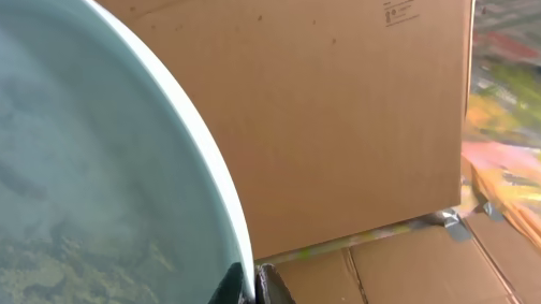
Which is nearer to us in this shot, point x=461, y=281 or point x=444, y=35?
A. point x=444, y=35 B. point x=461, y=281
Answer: A
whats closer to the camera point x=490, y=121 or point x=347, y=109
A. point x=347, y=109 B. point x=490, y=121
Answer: A
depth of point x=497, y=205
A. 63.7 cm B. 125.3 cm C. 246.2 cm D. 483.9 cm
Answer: A
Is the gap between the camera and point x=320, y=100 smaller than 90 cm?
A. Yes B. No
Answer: A
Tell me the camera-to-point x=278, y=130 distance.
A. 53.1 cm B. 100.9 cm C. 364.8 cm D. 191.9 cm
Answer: A
